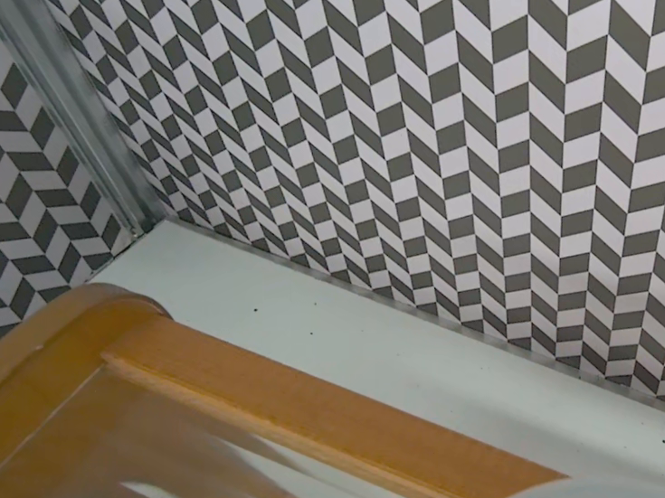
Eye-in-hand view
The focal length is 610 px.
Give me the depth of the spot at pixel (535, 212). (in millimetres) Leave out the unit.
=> 414
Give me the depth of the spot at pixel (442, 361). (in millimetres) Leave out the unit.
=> 526
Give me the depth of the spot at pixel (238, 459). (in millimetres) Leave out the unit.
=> 189
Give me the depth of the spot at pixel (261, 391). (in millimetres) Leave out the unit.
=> 196
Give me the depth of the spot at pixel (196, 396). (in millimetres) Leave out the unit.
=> 200
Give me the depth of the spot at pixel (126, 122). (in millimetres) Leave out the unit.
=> 652
